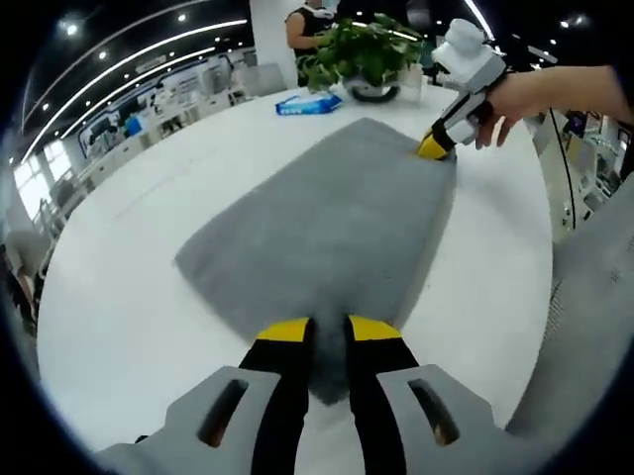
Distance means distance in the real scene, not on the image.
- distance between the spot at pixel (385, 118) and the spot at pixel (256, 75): 2102 mm
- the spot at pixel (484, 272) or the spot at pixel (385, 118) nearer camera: The spot at pixel (484, 272)
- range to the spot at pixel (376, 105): 528 mm
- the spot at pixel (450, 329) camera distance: 112 mm
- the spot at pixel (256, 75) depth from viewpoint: 1717 mm
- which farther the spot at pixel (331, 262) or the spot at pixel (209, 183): The spot at pixel (209, 183)
